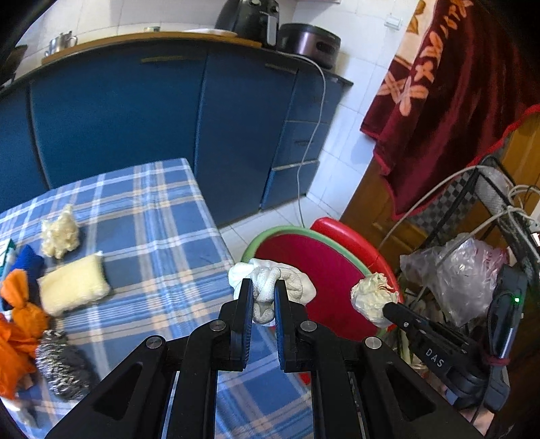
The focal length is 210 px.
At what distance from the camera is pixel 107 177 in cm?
26.3

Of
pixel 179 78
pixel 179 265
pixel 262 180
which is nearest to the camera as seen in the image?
pixel 179 265

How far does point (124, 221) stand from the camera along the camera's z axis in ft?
0.71

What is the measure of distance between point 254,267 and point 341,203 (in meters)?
1.18

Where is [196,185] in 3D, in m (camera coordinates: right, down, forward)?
(-0.102, -0.067, 0.293)

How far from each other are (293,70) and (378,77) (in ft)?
1.62

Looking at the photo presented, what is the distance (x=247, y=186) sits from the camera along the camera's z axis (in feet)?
2.97

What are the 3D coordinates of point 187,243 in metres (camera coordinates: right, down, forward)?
(-0.085, 0.014, 0.218)

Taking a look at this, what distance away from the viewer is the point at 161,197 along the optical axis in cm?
26.0

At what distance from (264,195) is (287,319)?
985 mm

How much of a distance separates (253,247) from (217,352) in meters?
0.23

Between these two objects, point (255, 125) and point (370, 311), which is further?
point (255, 125)

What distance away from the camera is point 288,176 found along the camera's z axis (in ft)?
3.47

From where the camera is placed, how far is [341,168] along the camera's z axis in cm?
109.5

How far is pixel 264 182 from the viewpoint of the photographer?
975 millimetres

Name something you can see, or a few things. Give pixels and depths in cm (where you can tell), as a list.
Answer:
- bin (304, 249): 39.6 cm
- blue scrap (25, 264)
- small cream paper wad (61, 229)
- yellow sponge (73, 285)
- white rag (270, 287): 11.7 cm
- steel scourer (62, 364)

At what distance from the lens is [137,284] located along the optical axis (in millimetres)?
171
